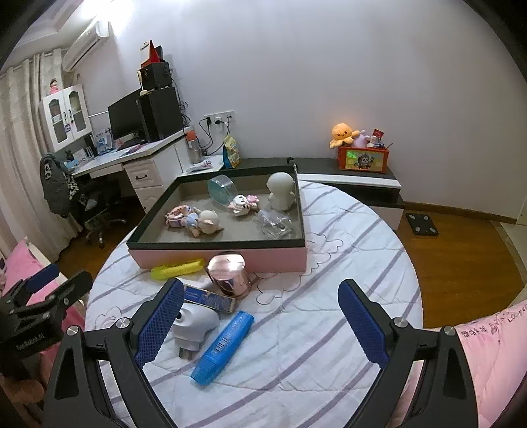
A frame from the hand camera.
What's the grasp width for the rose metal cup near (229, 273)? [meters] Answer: about 0.041 meters
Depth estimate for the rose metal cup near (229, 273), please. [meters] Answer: about 0.228 meters
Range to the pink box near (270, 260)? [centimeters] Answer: about 26.1 centimeters
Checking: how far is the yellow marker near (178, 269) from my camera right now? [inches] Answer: about 10.4 inches
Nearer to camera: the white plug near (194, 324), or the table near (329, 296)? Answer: the white plug
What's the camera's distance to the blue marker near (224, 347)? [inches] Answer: about 7.3 inches
